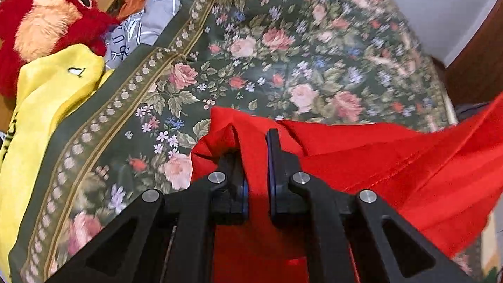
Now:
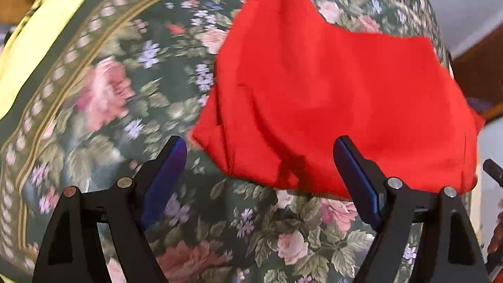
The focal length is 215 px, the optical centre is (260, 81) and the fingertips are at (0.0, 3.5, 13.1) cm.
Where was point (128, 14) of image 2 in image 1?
[89, 161]
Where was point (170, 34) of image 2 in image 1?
[133, 173]
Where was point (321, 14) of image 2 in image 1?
[294, 103]
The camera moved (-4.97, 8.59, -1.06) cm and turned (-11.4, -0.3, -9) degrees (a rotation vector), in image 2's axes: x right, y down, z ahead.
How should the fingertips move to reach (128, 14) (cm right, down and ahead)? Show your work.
Same point in image 1: (89, 161)
Lens distortion: too large to triangulate
Estimated depth ≈ 17.1 cm
Right of the camera ≈ -12.6 cm
Down from the camera ≈ -6.4 cm
From the fingertips = (right, down, depth) - fingertips = (-12.6, -6.4, 17.1) - (0.0, 3.5, 13.1) = (-12.6, -9.9, 4.0) cm
Between the fingers? no
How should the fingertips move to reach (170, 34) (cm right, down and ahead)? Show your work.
Same point in image 1: (133, 173)
Lens distortion: too large to triangulate
Estimated depth ≈ 20.8 cm
Right of the camera ≈ -9.4 cm
Down from the camera ≈ -4.9 cm
From the fingertips = (right, down, depth) - fingertips = (-9.4, -4.9, 20.8) - (0.0, 3.5, 13.1) = (-9.4, -8.4, 7.7) cm
Between the fingers? no
